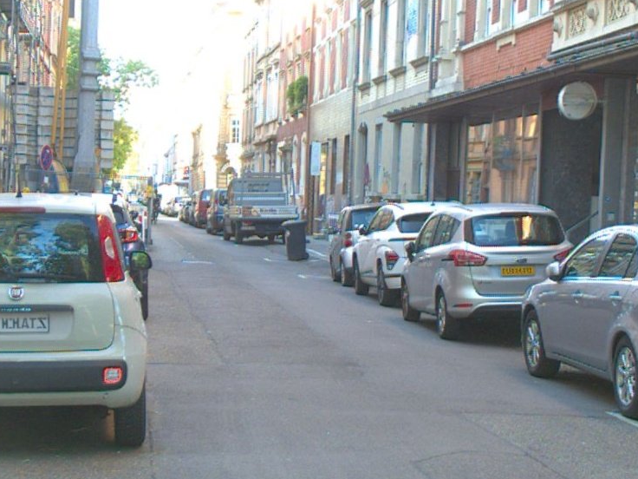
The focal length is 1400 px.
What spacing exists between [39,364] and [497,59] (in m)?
23.3

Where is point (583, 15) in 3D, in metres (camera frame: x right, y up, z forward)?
(4.57, 3.71, 24.66)

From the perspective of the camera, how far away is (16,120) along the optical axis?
4166cm

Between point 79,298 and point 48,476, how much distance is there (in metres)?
1.06

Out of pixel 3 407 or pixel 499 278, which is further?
pixel 499 278

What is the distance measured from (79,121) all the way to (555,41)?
59.0ft

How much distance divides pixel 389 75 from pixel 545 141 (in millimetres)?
17229

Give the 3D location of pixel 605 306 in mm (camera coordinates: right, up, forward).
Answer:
(2378, -533, 11836)

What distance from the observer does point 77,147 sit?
4042 cm

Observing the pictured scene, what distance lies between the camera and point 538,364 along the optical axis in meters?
14.0

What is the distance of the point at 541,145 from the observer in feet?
83.9

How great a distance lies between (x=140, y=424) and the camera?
8632 mm

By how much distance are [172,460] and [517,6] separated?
22.1m

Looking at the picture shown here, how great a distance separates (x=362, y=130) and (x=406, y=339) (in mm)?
31306

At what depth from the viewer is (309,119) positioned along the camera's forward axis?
197ft

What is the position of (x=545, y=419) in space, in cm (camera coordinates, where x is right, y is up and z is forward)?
(172, -130, 1078)

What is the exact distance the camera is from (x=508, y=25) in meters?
30.1

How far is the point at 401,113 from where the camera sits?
113ft

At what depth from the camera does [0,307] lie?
825 centimetres
